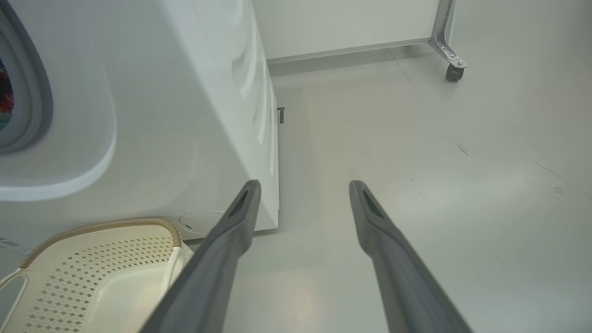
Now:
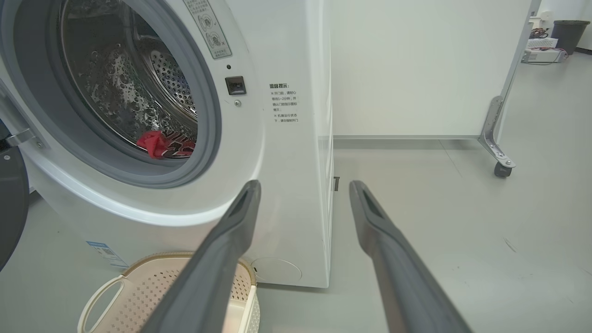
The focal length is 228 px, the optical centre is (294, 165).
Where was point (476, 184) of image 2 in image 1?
[428, 92]
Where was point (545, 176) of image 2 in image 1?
[496, 74]
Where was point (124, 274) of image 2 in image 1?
[23, 267]
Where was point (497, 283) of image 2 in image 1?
[451, 188]
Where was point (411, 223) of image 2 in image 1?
[363, 143]
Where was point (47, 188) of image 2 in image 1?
out of view
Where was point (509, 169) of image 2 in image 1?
[461, 70]
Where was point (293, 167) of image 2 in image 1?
[158, 80]
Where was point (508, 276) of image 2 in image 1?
[461, 180]
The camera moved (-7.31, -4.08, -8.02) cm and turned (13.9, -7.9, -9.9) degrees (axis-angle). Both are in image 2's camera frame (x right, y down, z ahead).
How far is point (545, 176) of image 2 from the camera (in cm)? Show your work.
Same point in image 1: (496, 74)
Lens distortion: too large to triangulate
Depth by eye ≈ 68.4 cm
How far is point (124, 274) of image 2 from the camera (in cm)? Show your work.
Same point in image 1: (23, 267)
Lens distortion: too large to triangulate
Depth by eye ≈ 41.2 cm
